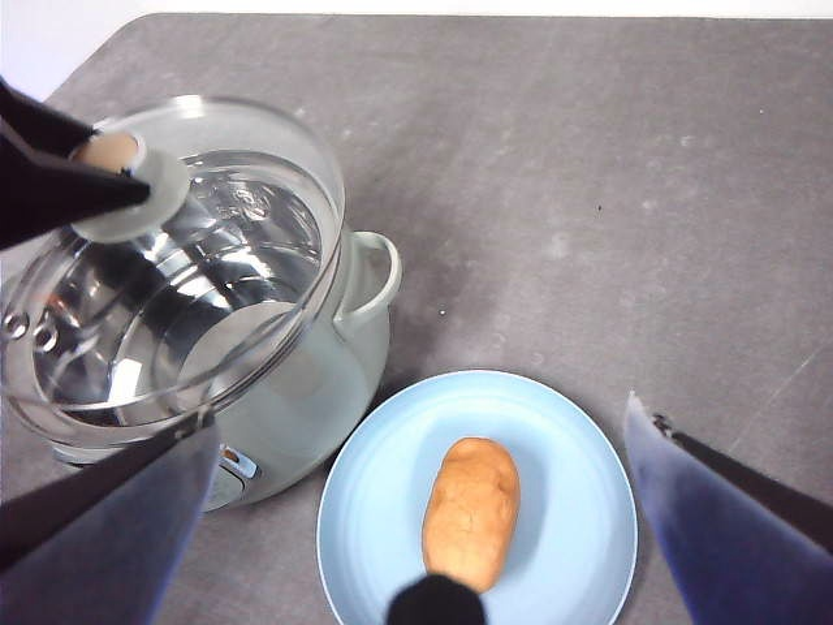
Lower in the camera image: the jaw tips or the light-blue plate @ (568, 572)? The light-blue plate @ (568, 572) is lower in the camera image.
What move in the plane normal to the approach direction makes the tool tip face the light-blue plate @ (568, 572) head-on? Roughly 0.086 m right and 0.204 m down.
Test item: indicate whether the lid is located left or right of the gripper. Easy: left.
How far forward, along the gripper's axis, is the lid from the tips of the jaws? Approx. 0.320 m.
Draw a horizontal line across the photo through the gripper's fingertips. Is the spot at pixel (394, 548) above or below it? The spot at pixel (394, 548) appears below the gripper's fingertips in the photo.
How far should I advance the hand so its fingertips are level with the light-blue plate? Close to 0.159 m.
